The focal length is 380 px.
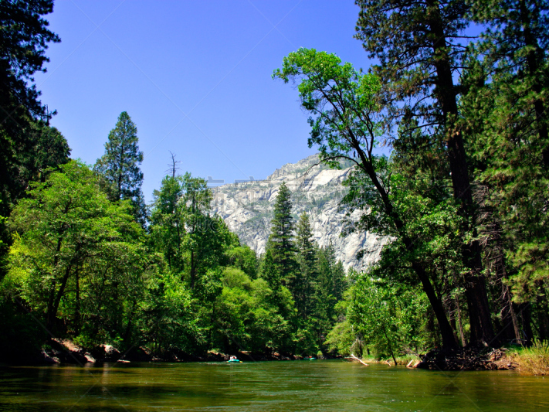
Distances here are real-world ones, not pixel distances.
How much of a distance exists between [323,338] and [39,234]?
5085cm

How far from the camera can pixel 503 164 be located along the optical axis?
472 inches

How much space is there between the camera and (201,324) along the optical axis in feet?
101

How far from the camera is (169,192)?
3147 cm

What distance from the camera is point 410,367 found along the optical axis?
16141 millimetres

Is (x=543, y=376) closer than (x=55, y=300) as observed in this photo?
Yes

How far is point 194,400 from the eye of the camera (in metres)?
5.22

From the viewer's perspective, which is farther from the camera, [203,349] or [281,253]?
[281,253]

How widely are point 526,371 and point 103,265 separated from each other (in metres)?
18.2

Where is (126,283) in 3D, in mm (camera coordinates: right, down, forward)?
(-7980, 4159, 20448)

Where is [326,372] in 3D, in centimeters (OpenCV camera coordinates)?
(208, 666, 1518)

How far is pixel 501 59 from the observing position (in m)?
12.4

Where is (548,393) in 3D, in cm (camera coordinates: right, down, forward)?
(408, 278, 562)

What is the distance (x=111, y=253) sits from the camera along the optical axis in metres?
19.2

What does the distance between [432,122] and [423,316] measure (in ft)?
38.9

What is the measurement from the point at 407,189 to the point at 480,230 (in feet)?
9.64

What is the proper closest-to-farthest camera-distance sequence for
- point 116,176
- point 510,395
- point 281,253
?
point 510,395
point 116,176
point 281,253

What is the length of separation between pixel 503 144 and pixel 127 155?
39.3 meters

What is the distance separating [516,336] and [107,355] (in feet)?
69.0

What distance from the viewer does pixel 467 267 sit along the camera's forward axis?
1185 centimetres

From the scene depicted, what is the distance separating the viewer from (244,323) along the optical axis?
37.4 meters

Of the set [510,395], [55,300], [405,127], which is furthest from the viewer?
[55,300]
